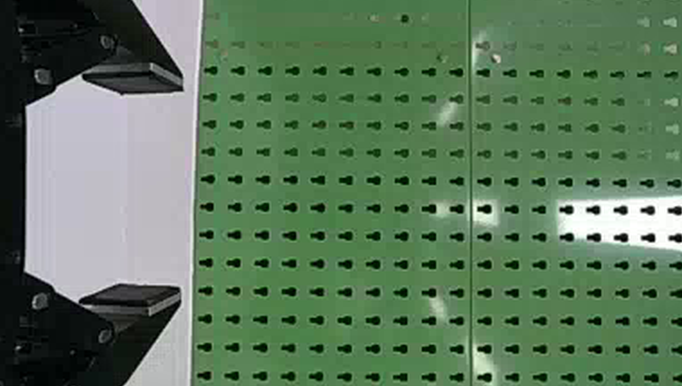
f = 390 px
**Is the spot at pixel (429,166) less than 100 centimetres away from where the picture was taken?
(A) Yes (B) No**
(A)

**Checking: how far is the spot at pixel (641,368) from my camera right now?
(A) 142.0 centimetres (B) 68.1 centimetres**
(B)

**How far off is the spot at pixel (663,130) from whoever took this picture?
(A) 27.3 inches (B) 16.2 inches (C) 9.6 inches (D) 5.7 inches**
(A)

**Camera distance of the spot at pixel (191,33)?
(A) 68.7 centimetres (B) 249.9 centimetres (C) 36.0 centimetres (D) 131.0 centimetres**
(A)

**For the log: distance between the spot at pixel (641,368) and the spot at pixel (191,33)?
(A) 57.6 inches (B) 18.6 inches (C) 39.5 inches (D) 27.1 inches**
(C)

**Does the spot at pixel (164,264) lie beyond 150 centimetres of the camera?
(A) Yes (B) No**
(B)

